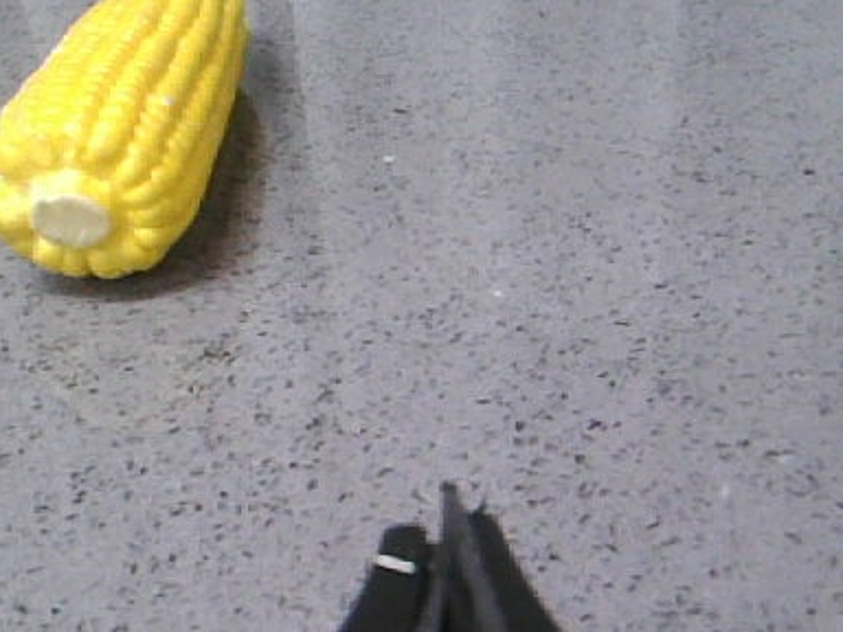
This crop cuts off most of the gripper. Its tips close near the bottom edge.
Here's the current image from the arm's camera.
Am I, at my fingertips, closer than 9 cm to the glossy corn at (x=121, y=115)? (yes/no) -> no
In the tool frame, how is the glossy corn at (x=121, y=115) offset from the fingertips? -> 7.4 cm left, 2.5 cm up, 15.1 cm forward
